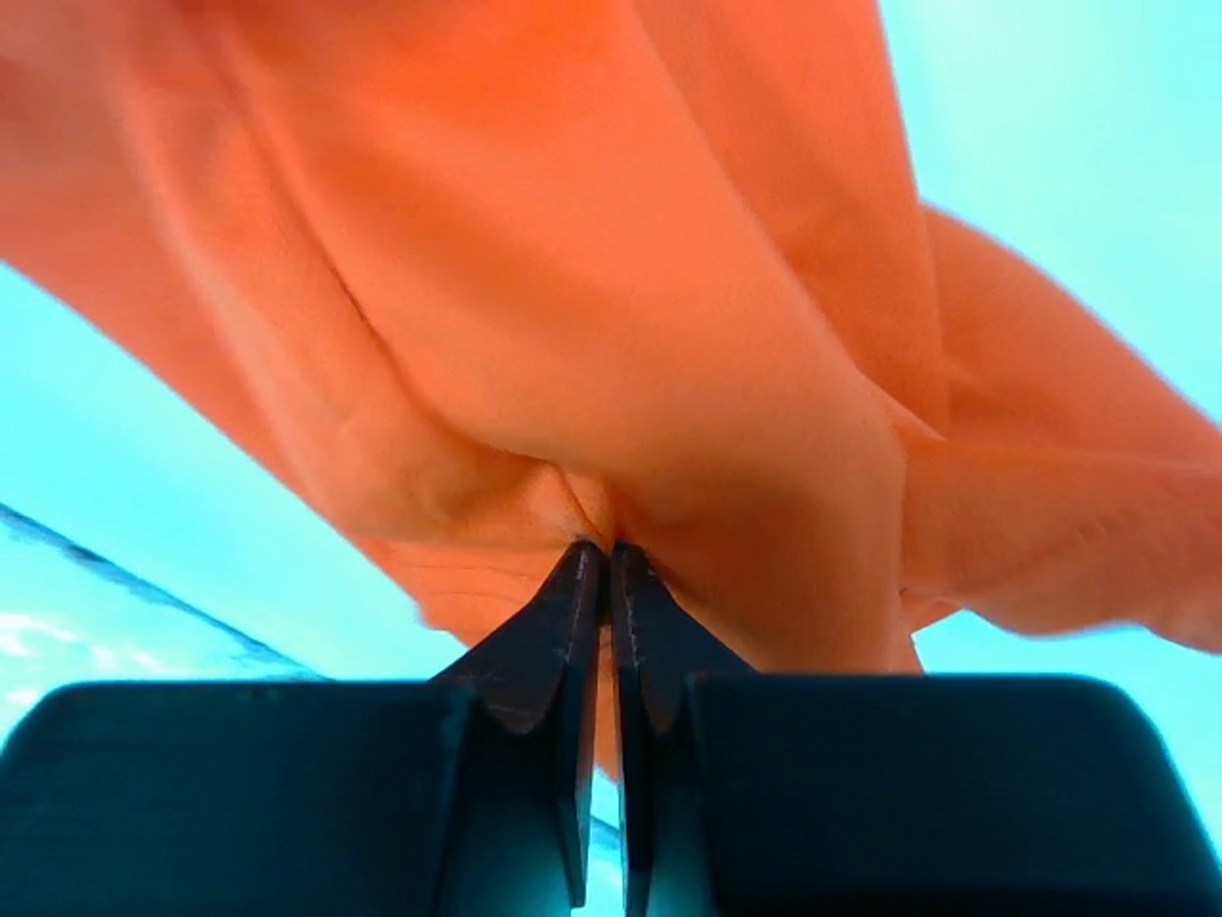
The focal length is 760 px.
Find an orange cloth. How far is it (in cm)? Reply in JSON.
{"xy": [524, 276], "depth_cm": 14.2}
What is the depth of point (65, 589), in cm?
21.2
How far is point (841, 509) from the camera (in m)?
0.144
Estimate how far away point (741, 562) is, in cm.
14.9
